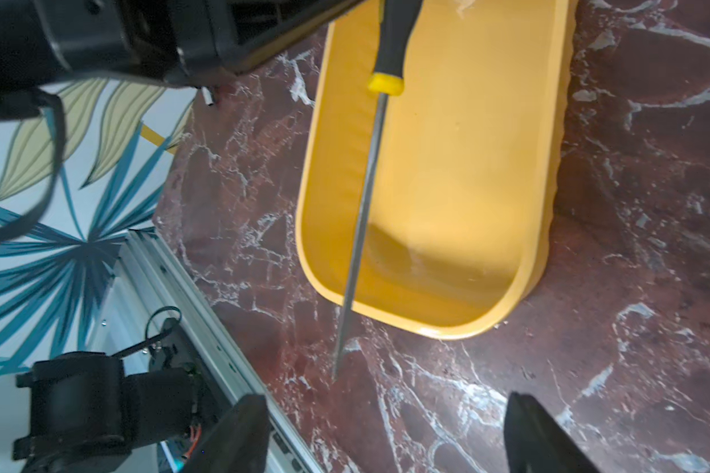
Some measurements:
### tcp to the file at (x=385, y=83) along the approach axis, how far
Report lengths in centimetres.
7.8

### tcp to the tray at (x=444, y=330) along the approach axis, how far
Report lengths in centimetres.
7.9

### Where's the tray at (x=444, y=330) relative to the claw, left or right?
right

### How do I reposition the tool tip sideways and up or down so it's aimed at the file at (x=385, y=83) (centimetres)? Positive means right and up.
-0.1, 5.9

